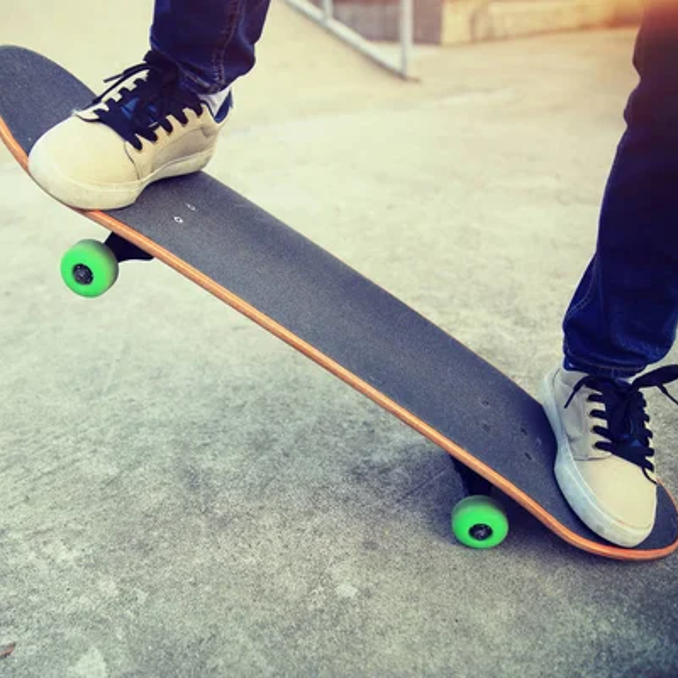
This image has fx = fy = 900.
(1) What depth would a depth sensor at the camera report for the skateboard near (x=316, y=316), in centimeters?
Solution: 79.3
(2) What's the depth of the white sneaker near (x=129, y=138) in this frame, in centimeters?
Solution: 81.2
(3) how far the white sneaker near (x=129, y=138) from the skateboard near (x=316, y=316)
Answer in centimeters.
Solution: 23.4
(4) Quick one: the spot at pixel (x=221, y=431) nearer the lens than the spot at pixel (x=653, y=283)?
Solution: no
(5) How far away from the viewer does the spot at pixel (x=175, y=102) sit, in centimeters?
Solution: 84.2
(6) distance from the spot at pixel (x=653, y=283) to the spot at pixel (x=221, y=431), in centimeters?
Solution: 44.0
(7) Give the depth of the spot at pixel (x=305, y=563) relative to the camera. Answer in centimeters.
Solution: 77.0
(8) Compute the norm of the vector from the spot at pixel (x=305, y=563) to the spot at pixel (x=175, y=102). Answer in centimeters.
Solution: 43.8
